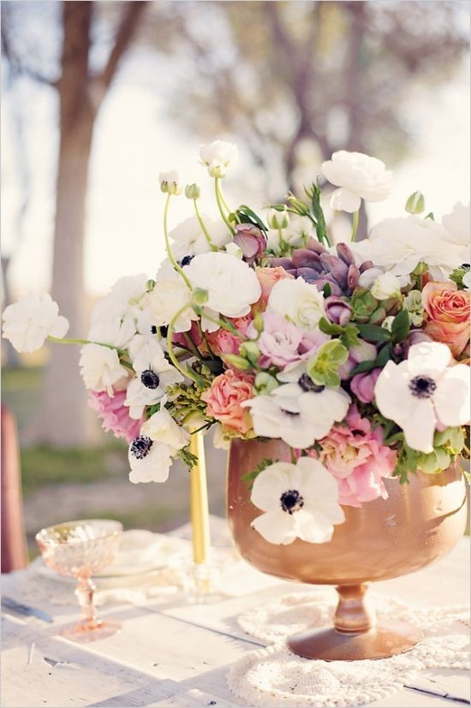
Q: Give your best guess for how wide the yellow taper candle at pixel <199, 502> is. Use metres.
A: Approximately 0.018 m.
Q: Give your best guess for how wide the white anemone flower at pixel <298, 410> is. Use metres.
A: Approximately 0.075 m.
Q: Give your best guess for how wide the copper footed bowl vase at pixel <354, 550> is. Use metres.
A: Approximately 0.187 m.
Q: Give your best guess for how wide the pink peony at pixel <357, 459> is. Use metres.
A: Approximately 0.076 m.
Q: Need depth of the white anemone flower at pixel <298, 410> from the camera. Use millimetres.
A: That's 978 mm.
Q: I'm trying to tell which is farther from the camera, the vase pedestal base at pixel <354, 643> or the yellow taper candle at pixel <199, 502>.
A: Probably the yellow taper candle.
